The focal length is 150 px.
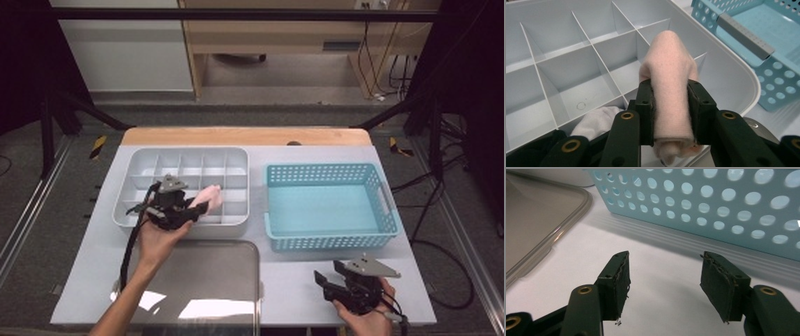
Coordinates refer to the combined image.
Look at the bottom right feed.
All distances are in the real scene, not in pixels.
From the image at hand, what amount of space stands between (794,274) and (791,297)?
0.070 ft

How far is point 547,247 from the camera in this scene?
0.173 meters

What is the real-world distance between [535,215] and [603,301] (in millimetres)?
216

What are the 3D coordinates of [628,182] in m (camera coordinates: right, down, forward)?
(-0.022, -0.064, 0.136)

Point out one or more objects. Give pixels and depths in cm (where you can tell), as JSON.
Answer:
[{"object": "empty teal perforated basket", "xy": [720, 207], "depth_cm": 11.5}, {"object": "clear plastic lid", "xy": [544, 218]}]

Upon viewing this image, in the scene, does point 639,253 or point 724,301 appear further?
point 639,253

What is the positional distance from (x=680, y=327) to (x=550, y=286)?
0.409 ft

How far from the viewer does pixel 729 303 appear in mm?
70

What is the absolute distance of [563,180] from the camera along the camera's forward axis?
0.242 meters

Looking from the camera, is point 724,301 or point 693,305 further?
point 693,305

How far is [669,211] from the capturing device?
14.3 centimetres

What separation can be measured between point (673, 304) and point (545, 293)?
0.118 m

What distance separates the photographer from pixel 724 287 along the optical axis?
0.073 m

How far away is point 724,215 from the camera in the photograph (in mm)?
118

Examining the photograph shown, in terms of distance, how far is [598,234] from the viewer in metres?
0.175

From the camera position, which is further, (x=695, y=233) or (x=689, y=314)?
(x=695, y=233)

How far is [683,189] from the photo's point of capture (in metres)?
0.117

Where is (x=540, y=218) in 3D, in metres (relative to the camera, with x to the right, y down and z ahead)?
(-0.155, -0.048, 0.207)
